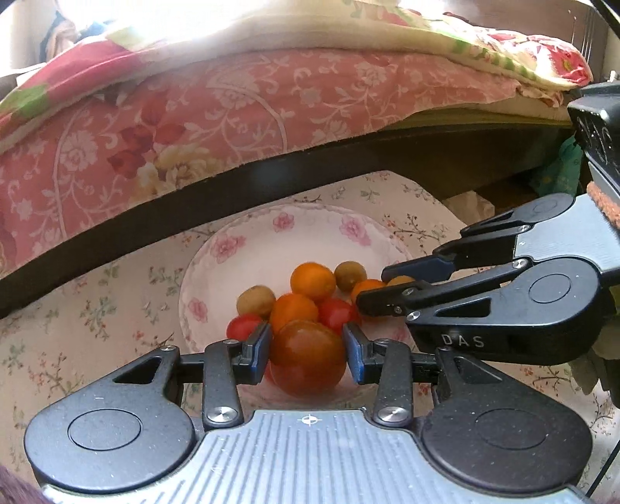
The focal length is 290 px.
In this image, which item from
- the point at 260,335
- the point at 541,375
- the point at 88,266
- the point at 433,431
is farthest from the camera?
the point at 88,266

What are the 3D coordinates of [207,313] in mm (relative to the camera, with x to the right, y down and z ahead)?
(-78, 39, 209)

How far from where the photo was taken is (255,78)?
245mm

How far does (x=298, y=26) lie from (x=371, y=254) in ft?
0.83

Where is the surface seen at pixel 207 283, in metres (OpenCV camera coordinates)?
(-0.082, 0.018, 0.225)

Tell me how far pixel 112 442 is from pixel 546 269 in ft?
0.49

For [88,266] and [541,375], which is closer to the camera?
[541,375]

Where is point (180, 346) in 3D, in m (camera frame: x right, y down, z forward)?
(-0.101, 0.066, 0.206)

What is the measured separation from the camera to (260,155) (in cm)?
28.2

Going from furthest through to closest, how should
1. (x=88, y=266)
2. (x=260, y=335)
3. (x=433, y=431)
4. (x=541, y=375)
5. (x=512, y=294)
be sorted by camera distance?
(x=88, y=266) > (x=541, y=375) > (x=260, y=335) > (x=512, y=294) > (x=433, y=431)

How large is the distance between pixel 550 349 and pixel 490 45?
948 millimetres

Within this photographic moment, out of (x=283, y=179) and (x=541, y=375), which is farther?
(x=283, y=179)

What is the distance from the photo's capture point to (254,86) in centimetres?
24.7

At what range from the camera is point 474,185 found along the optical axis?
1.765ft

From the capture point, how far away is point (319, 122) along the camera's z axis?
291 mm

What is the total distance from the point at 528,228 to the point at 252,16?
0.30 meters

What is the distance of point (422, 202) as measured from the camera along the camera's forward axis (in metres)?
0.32

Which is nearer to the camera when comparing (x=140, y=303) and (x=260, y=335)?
(x=260, y=335)

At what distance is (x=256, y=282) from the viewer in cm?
24.0

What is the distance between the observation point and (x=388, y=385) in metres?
0.07

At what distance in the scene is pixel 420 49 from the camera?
30.3 centimetres

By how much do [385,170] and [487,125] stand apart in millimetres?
299
